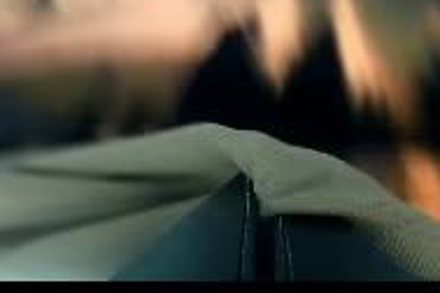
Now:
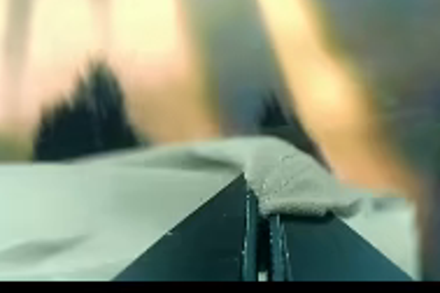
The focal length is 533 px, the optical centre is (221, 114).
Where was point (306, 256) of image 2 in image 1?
on the gripper
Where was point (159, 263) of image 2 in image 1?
on the gripper
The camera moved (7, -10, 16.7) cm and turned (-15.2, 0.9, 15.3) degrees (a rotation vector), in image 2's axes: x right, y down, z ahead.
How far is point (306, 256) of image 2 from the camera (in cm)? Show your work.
Same point in image 1: it moves with the camera, so can't triangulate
Estimated depth ≈ 11.3 cm
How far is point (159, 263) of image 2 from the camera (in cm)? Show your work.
Same point in image 1: it moves with the camera, so can't triangulate
Estimated depth ≈ 10.8 cm
